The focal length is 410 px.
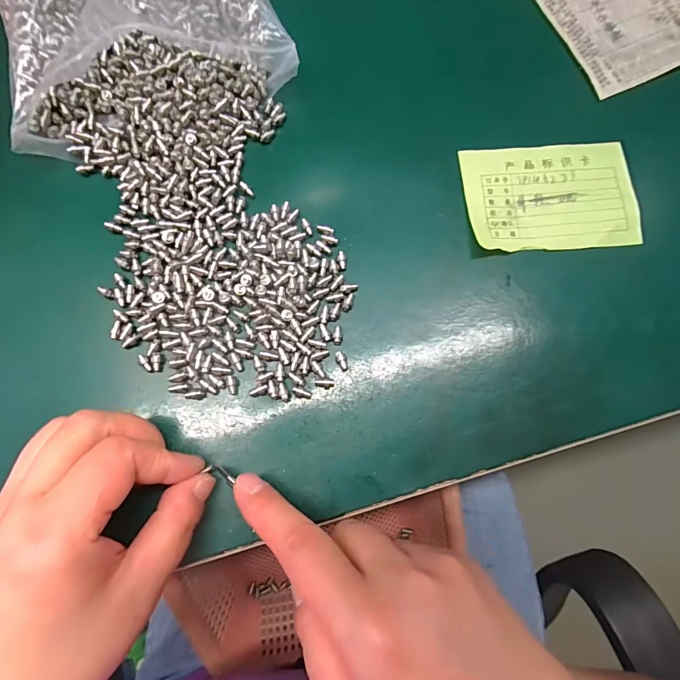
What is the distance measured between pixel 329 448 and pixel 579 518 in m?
1.551

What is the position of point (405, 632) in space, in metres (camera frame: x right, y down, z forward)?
(0.022, 0.099, 0.139)

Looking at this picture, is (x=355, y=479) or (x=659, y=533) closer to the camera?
(x=355, y=479)

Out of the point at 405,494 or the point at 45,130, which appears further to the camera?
the point at 45,130

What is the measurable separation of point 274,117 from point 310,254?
0.302 feet

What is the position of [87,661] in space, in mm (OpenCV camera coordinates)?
(-91, 116, 147)

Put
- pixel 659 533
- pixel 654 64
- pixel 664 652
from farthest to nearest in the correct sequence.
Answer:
pixel 659 533 → pixel 664 652 → pixel 654 64

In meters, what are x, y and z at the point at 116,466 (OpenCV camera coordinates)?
(-0.089, 0.050, 0.161)

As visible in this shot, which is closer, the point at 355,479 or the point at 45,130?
the point at 355,479

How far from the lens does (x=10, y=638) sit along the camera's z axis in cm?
13.7

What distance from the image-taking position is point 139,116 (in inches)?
9.26

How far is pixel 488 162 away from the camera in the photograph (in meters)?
0.241

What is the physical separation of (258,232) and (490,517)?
33.2 centimetres

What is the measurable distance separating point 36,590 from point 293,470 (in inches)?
4.18

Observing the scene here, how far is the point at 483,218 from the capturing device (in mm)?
233

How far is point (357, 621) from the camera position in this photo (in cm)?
14.0

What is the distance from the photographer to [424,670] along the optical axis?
0.134m

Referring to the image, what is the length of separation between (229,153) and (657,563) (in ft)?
4.823

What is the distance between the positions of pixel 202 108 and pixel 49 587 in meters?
0.241

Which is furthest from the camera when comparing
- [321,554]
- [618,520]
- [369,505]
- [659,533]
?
[618,520]

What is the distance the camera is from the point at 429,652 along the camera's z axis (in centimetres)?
13.7

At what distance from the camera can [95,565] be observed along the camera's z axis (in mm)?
152

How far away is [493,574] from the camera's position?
0.367 metres
